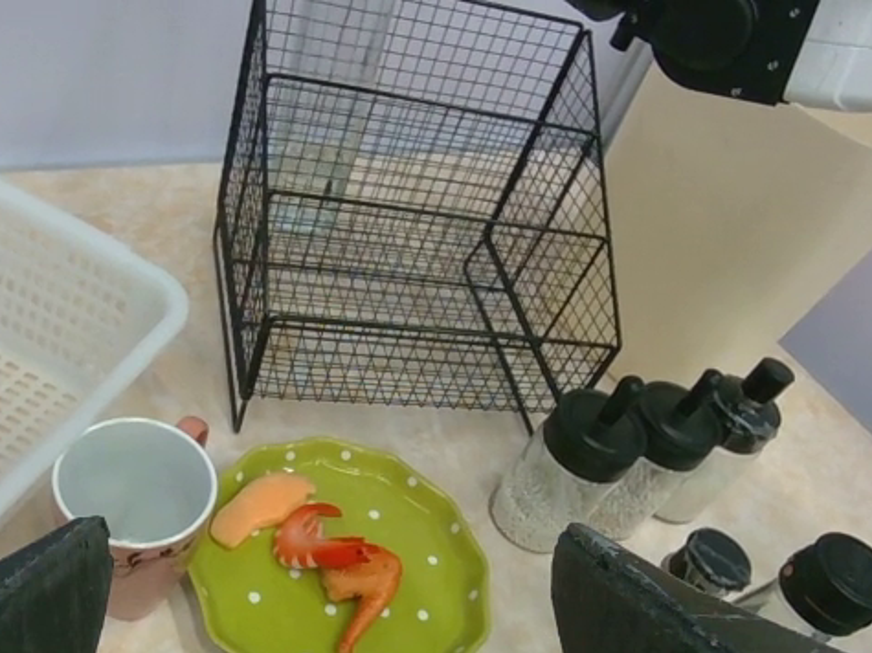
<question>Tell me whether the green plate @ (274, 622) is left or right of the bottle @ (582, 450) in the image.</question>
<answer>Left</answer>
<question>Across the image, toward the mug, which way does the green plate @ (274, 622) need to go? Left or right?</question>
<answer>Left</answer>
<question>I'm curious, is the bottle narrower than 10cm? Reply YES or NO.</question>
<answer>YES</answer>
<question>To get to the mug, what vertical direction in the photo does the green plate @ (274, 622) need to move in?</question>
<answer>Up</answer>
